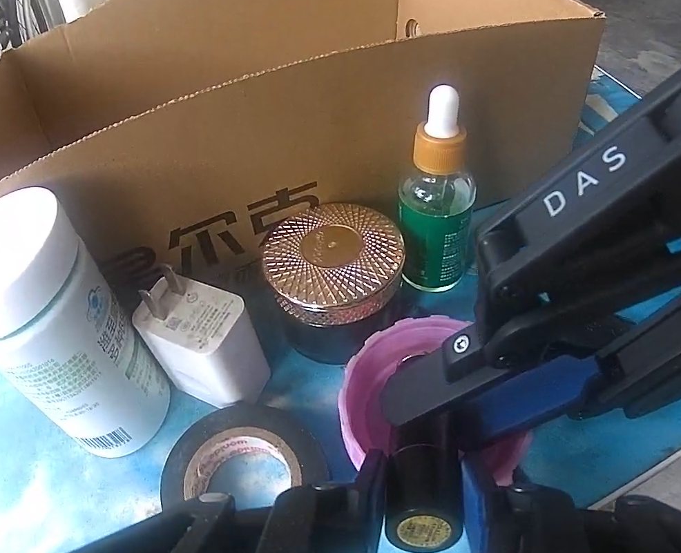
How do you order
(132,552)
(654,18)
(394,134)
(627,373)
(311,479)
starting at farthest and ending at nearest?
(654,18), (394,134), (311,479), (627,373), (132,552)

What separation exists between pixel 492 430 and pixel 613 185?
0.309ft

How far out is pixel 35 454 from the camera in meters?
0.212

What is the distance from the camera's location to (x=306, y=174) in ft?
0.725

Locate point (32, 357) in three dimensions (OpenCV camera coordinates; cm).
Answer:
(-10.3, 2.3, 14.8)

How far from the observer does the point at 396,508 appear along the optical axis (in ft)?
0.416

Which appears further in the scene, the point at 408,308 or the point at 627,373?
the point at 408,308

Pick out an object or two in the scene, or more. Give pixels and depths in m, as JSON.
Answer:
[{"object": "rose-gold lid", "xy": [335, 280], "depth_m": 0.202}, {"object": "white plug adapter", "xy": [200, 339], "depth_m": 0.186}, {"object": "open cardboard box", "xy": [252, 80], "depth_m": 0.178}, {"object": "white bottle", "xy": [59, 322], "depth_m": 0.149}, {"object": "pink collapsible cup", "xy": [369, 384], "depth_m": 0.177}, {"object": "green dropper bottle", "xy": [436, 204], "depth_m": 0.215}]

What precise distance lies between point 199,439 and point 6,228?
11.0 cm

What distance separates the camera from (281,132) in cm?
20.0

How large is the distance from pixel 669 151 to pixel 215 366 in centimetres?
16.3

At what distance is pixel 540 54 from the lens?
8.67 inches

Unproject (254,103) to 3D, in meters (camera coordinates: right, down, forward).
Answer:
(-0.033, -0.065, 0.186)

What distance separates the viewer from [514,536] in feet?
0.286

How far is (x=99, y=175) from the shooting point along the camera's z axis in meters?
0.176

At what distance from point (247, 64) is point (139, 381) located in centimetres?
28.7

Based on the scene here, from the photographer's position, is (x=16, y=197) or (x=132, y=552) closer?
(x=132, y=552)

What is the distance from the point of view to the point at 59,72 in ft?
1.064
